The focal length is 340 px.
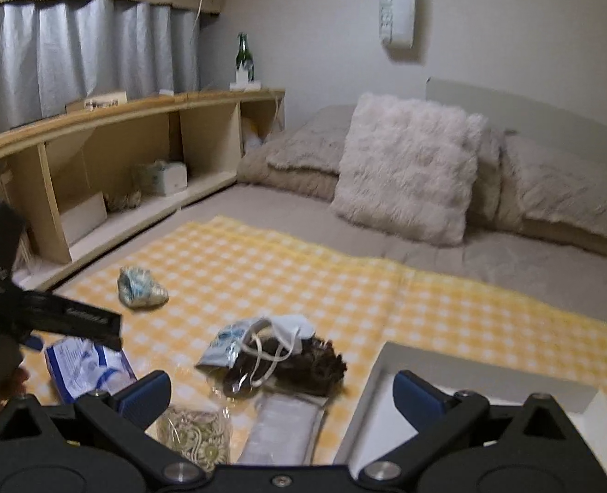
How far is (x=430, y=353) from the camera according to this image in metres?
0.381

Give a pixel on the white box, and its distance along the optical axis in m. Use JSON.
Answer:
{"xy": [485, 383], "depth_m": 0.358}

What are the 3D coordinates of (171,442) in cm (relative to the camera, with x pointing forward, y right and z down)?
(27.2, -12.6, 18.5)

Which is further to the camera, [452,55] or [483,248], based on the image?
[452,55]

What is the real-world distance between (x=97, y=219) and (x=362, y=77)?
3.368 feet

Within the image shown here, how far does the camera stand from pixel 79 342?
331 millimetres

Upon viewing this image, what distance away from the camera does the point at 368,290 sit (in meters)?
0.592

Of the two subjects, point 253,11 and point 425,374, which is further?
point 253,11

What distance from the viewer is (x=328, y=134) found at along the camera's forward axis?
3.271 feet

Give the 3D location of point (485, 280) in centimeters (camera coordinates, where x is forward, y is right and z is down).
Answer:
(62.4, 36.7, 6.0)

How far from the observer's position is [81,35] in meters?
0.715

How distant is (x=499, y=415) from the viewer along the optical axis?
7.3cm

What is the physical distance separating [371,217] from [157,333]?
0.570m

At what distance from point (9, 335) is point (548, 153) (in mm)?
1269

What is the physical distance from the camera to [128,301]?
1.583ft

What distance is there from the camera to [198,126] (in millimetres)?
1115

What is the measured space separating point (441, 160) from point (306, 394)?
63.1 cm

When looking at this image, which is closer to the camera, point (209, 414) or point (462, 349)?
point (209, 414)
